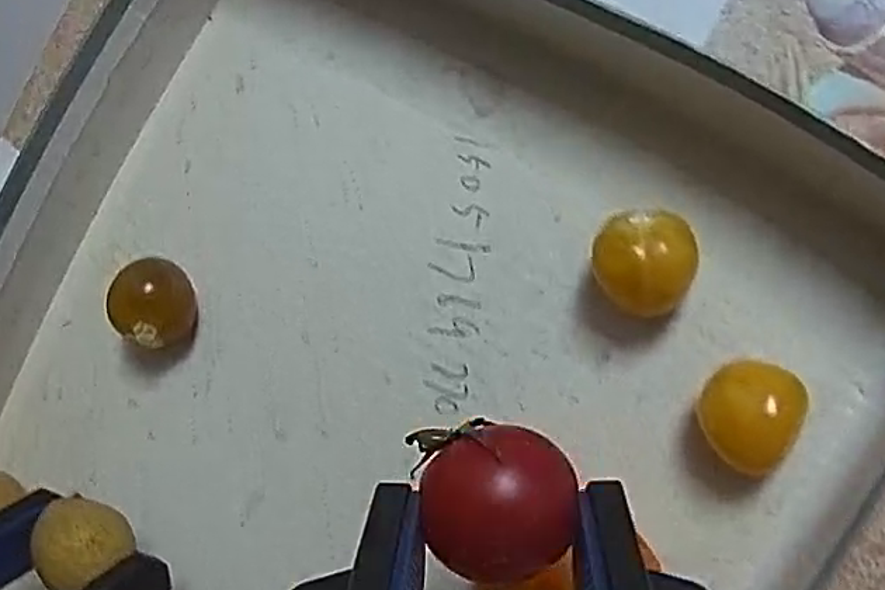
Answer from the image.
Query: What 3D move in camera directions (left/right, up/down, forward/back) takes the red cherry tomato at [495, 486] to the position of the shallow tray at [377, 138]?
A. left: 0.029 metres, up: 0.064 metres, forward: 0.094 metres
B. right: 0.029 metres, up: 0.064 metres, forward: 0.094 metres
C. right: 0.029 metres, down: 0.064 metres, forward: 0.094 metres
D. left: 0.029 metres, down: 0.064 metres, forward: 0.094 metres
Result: A.
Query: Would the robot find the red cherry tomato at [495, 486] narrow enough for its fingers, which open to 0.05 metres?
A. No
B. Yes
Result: B.
